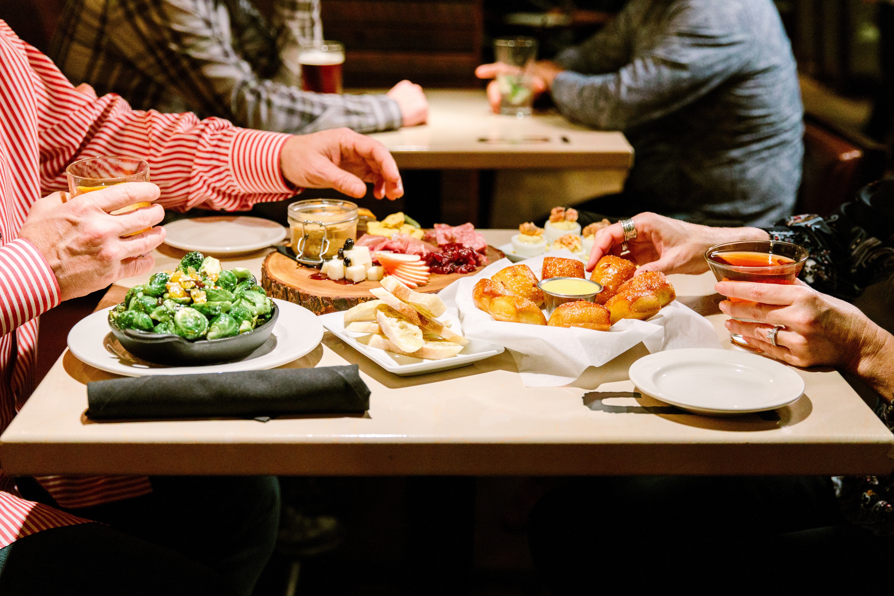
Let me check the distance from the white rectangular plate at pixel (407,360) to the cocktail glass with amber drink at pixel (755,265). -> I'd say 353 mm.
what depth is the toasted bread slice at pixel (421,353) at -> It's roughly 961 mm from the lens.
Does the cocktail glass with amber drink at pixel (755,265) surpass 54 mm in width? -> Yes
